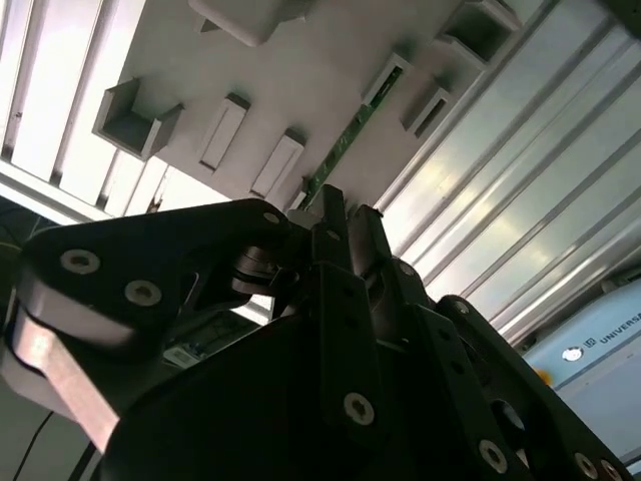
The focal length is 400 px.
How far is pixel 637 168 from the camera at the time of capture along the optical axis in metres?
0.30

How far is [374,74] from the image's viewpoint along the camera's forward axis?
0.871 feet

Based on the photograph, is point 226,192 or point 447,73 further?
point 226,192

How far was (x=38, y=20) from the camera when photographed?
26.6 cm

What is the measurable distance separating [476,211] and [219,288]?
0.882 ft

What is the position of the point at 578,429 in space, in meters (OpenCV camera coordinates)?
(0.060, 0.044, 0.090)

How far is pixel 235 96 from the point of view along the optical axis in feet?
0.91

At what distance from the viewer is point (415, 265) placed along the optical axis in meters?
0.35

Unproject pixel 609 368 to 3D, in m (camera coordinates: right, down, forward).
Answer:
(0.269, 0.121, 0.363)

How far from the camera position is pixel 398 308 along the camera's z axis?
0.11 metres

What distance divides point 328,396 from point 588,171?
0.32 meters

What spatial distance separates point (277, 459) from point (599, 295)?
1.220 feet

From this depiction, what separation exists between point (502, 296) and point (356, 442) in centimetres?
35.0

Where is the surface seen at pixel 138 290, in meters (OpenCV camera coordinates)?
(-0.034, 0.010, 0.074)

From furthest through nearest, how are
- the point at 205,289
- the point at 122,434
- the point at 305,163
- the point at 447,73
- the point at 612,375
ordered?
the point at 612,375 > the point at 305,163 > the point at 447,73 > the point at 205,289 > the point at 122,434

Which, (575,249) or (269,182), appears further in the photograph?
(575,249)

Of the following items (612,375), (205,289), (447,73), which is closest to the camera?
(205,289)

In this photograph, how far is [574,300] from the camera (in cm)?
36.3

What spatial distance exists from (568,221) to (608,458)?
0.28 metres

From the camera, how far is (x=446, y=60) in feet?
0.85

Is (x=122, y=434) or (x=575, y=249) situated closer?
(x=122, y=434)

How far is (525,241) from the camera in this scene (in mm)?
336

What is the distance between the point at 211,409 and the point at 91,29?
29.9cm
